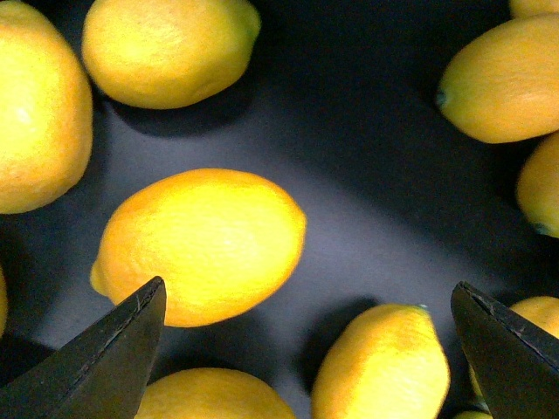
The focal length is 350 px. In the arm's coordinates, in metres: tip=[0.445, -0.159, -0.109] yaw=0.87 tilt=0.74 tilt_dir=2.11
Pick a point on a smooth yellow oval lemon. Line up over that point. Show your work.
Smooth yellow oval lemon: pixel (45, 93)
Spot straight below the gripper: (273, 286)
Error right in the picture ≈ -0.087 m
Error up in the picture ≈ 0.069 m
Picture right, in the arm's axes = (cos(yaw), sin(yaw)) = (cos(0.87), sin(0.87)) = (0.645, 0.764)
Picture up, in the arm's axes = (-sin(yaw), cos(yaw)) = (-0.764, 0.645)
Move = error right * picture right + error up * picture up = -0.087 * (0.645, 0.764) + 0.069 * (-0.764, 0.645) = (-0.109, -0.022) m
Target = tip + move = (0.445, -0.159) + (-0.109, -0.022) = (0.336, -0.181) m
Length of the move = sqrt((-0.109)^2 + (-0.022)^2) = 0.111 m
Lined up already (within 0.02 m)? 0.111 >= 0.02, so no
